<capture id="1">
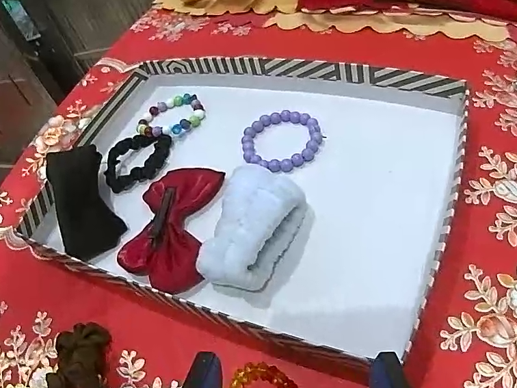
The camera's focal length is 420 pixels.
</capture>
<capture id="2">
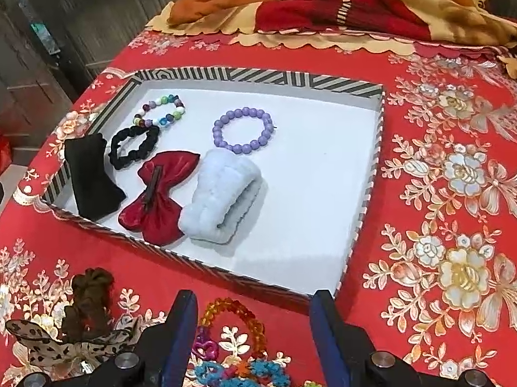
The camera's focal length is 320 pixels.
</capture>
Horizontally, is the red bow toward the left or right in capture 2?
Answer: left
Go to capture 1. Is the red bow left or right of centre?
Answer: left
